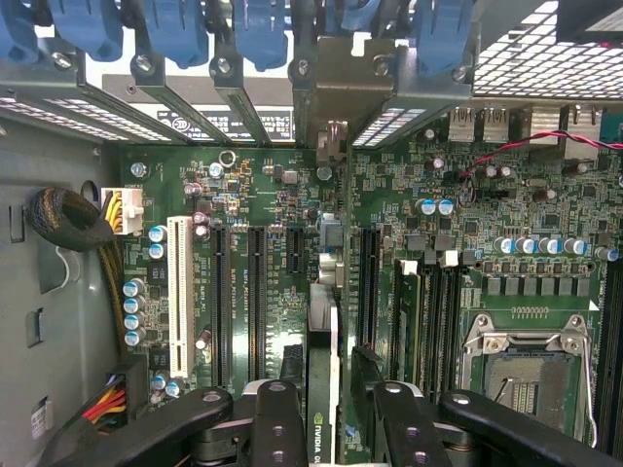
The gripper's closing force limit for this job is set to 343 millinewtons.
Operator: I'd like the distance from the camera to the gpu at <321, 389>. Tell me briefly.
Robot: Roughly 13.7 centimeters.
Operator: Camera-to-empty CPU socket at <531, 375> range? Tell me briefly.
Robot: Roughly 22.1 centimeters.
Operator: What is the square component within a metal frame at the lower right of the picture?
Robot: It is a CPU socket on the circuit board.
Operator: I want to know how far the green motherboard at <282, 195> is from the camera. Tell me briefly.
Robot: Somewhere near 21.0 centimeters.
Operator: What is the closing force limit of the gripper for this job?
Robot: The closing force limit is 343 millinewtons.
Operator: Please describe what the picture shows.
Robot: The picture shows a black robotic gripper at a graphics card inside an open computer case, with a green motherboard, expansion slots, cables and blue clips in view.
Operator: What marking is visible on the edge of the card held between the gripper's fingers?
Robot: The word NVIDIA.
